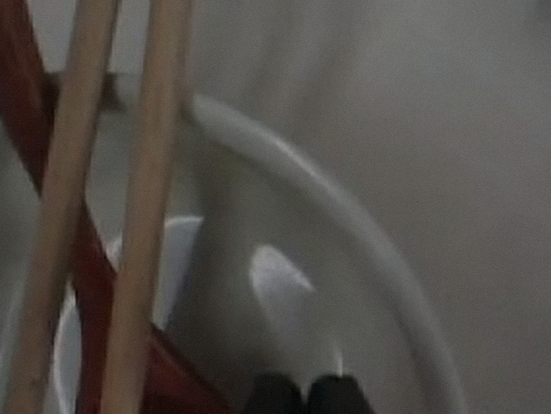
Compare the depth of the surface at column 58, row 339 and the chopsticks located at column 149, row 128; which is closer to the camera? the chopsticks located at column 149, row 128
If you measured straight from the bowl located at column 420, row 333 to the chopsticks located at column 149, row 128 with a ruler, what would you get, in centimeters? about 5.2 cm
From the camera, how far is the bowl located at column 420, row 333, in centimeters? about 14.3 cm
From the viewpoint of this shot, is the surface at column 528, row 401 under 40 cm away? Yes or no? yes
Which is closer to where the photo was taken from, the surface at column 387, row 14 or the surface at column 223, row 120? the surface at column 223, row 120
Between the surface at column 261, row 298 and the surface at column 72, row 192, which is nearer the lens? the surface at column 72, row 192
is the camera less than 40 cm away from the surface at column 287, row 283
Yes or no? yes
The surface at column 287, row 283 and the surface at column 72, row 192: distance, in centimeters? about 6.5 cm
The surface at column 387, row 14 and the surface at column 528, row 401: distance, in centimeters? about 8.2 cm
